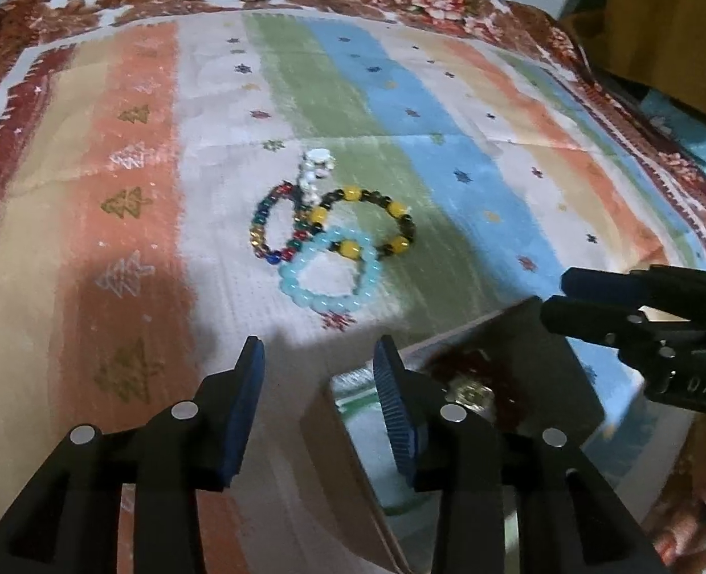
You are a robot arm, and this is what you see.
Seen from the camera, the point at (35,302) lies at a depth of 6in.
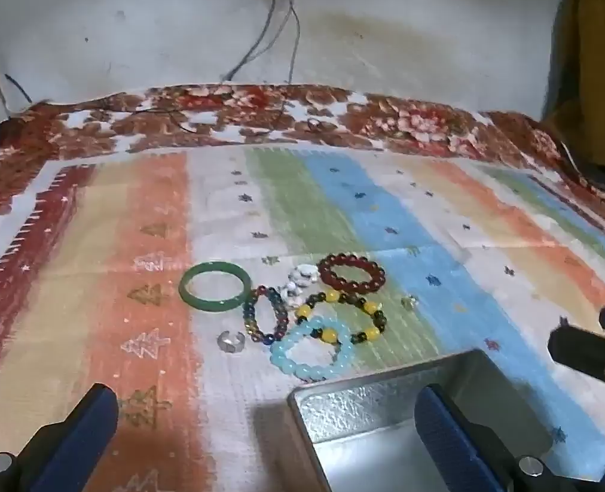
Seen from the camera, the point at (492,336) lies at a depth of 14in.
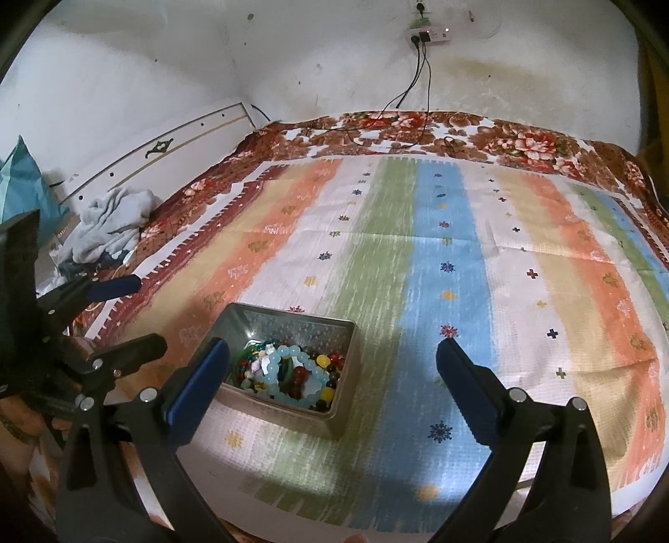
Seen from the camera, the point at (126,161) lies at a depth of 26in.
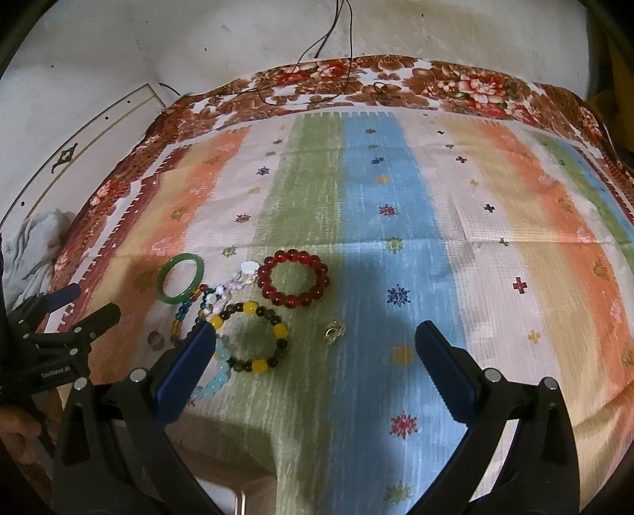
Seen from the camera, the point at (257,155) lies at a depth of 17in.
